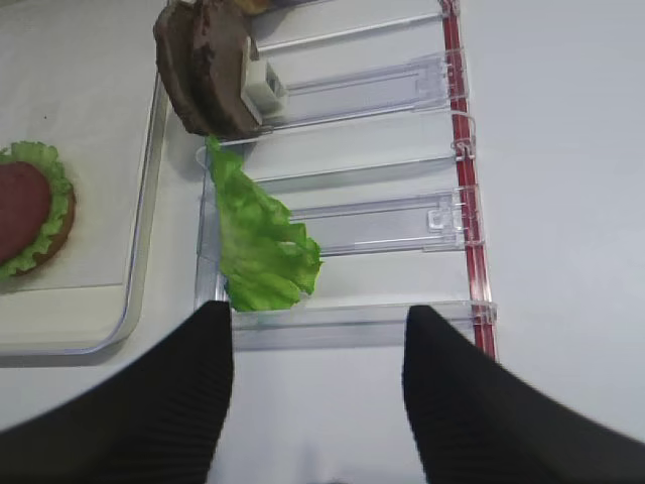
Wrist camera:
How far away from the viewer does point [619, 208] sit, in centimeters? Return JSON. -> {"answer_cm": 28.4}
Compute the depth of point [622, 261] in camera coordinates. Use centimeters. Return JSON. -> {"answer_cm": 27.5}
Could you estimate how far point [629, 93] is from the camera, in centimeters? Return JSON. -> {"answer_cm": 30.5}
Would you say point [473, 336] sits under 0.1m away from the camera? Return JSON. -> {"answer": false}
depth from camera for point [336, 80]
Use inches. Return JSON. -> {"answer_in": 14.5}
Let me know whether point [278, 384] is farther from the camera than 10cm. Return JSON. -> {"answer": true}
